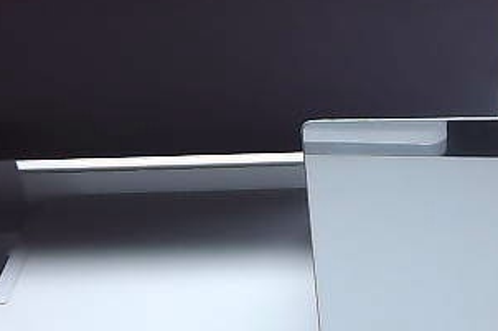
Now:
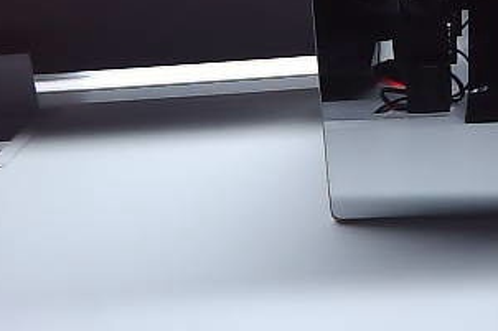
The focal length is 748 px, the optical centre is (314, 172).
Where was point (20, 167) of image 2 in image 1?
[16, 304]
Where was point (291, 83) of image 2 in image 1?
[283, 176]
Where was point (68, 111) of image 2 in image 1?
[61, 207]
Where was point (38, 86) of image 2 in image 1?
[26, 167]
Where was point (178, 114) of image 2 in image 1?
[172, 222]
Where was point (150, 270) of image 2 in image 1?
out of view
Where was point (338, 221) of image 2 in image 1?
out of view
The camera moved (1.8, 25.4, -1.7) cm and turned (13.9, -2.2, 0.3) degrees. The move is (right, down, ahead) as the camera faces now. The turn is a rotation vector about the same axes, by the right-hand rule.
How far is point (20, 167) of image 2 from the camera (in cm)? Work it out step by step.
Match in image 1: (16, 304)
Lens distortion: small
With the camera's turn undone = (16, 304) rotated by (-13.9, 2.2, -0.3) degrees = (29, 502)
Parallax in y = 502 - 167 = 335 px
Pixels from centre = 502 - 172 = 330 px
Depth = (focal length * move down - pixels from centre * move ahead) / parallax = (748 * 25.4 - 330 * (-1.7)) / 335 = (18999.2 - (-561)) / 335 = 19560.2 / 335 = 58.4 cm
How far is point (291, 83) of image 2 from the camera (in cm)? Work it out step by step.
Match in image 1: (283, 176)
Lens distortion: small
With the camera's turn undone = (283, 176) rotated by (-13.9, 2.2, -0.3) degrees = (312, 361)
Parallax in y = 361 - 83 = 278 px
Pixels from centre = 361 - 172 = 189 px
Depth = (focal length * move down - pixels from centre * move ahead) / parallax = (748 * 25.4 - 189 * (-1.7)) / 278 = (18999.2 - (-321.3)) / 278 = 19320.5 / 278 = 69.5 cm
